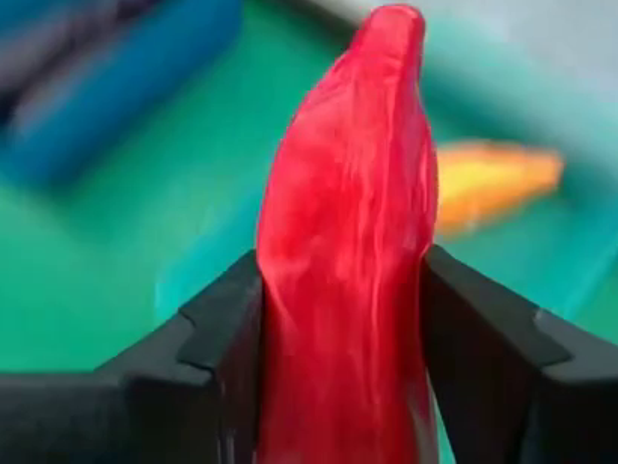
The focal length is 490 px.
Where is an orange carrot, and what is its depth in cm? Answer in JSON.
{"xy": [490, 180], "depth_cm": 25.0}
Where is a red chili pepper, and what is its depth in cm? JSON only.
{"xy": [350, 223], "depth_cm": 8.5}
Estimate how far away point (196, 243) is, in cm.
26.9
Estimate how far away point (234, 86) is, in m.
0.30
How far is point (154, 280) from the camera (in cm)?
26.4
